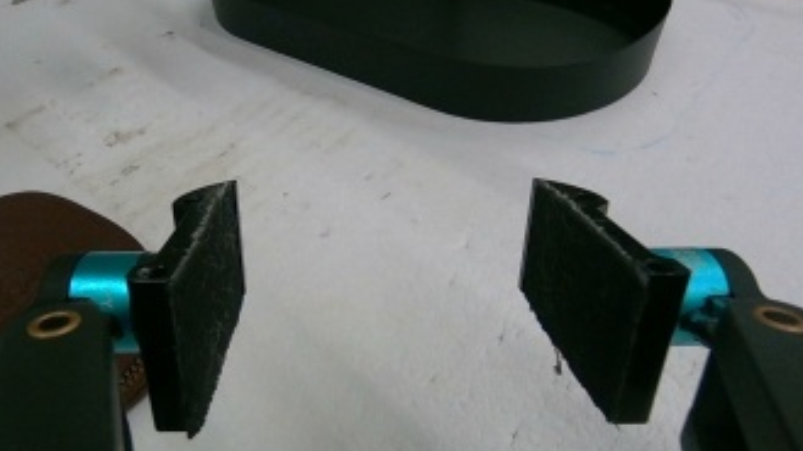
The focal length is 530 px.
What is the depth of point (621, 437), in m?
0.15
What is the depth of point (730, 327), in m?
0.07
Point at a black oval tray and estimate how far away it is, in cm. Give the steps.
Pixel: (511, 37)
Edges: (250, 39), (657, 39)
Apparent span = 657 − 250 = 407 px
Physical span ≈ 22.1 cm
Distance = focal length × physical span ÷ apparent span = 530 × 22.1 ÷ 407 = 28.8 cm
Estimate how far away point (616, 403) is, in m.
0.08
